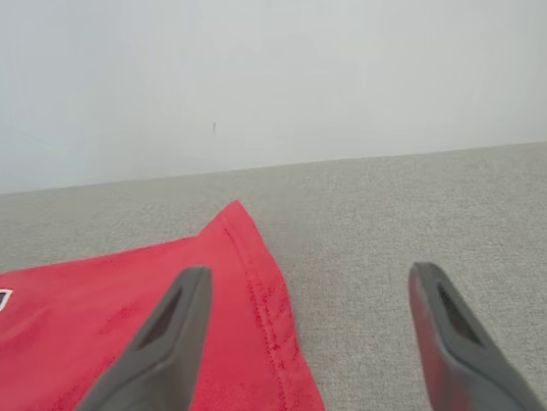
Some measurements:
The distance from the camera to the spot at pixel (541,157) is 406 mm.
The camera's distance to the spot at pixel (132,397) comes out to 77 mm.
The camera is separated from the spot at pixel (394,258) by 296 mm.
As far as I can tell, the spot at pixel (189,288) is 101 mm from the camera.
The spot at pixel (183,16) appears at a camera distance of 596 mm.
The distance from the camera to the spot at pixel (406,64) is 577 mm.
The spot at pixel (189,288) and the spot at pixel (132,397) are 28 mm apart.
